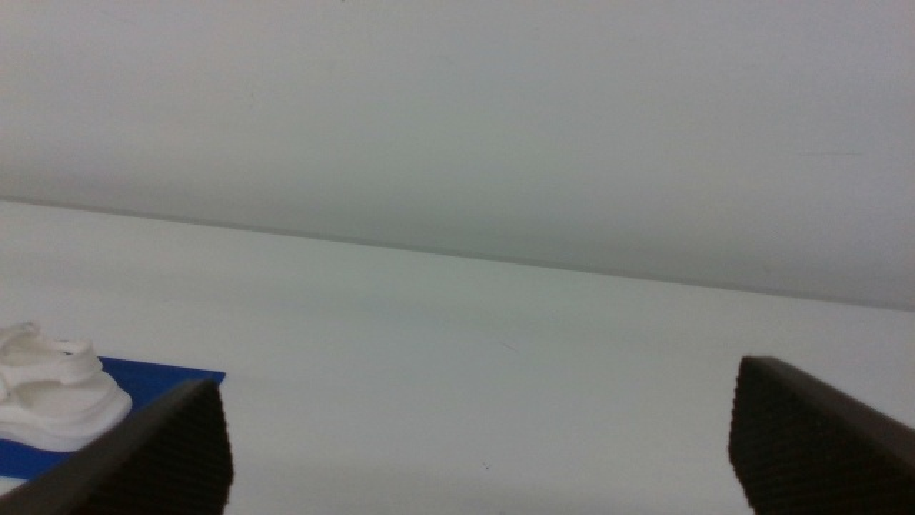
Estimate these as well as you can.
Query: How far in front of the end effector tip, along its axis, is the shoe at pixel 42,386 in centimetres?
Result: approx. 20.1 cm
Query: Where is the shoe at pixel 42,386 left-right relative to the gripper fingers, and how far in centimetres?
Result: 23.0 cm to the left
